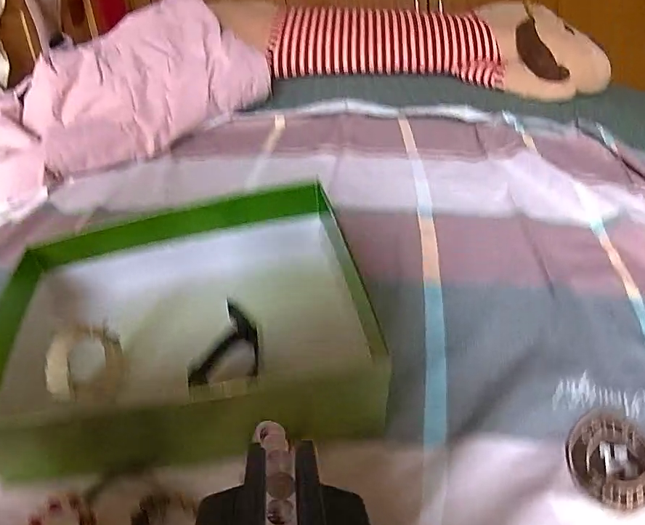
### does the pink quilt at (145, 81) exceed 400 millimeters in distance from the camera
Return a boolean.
true

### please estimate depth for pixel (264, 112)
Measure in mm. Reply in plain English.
From where the picture was taken, pixel (264, 112) is about 763 millimeters away.

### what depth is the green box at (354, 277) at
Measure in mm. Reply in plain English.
The green box at (354, 277) has a depth from the camera of 287 millimeters.

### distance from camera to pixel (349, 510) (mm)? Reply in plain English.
The distance between the camera and pixel (349, 510) comes out to 84 millimeters.

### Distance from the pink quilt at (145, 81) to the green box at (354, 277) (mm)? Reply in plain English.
Between the green box at (354, 277) and the pink quilt at (145, 81), the distance is 564 millimeters.

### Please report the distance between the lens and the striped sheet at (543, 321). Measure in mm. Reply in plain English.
The range from the camera to the striped sheet at (543, 321) is 331 millimeters.

